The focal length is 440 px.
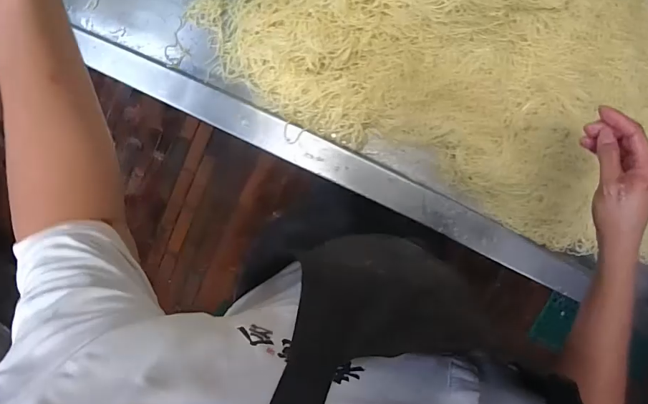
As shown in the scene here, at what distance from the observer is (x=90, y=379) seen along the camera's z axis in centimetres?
17.6

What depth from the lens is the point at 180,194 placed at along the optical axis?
1.54 meters

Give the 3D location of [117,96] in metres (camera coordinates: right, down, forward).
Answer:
(-0.766, -0.391, 1.489)

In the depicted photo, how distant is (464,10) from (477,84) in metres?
0.11

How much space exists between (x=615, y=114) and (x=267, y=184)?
4.157 feet

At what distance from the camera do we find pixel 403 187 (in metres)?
0.66

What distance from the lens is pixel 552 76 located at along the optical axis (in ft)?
1.85

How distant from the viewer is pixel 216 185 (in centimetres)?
153.5

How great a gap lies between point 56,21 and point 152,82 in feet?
1.42

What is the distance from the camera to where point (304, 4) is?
593 millimetres

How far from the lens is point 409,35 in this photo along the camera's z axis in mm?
587

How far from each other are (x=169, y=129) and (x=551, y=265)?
1.33 meters

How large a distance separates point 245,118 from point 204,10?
0.653ft

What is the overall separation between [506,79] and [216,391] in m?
0.57

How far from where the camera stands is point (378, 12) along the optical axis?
1.875 ft

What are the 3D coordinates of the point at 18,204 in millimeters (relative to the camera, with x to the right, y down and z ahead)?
(-243, 6, 293)

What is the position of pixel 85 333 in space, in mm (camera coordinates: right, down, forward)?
(-122, 71, 198)

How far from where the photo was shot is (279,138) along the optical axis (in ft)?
2.16
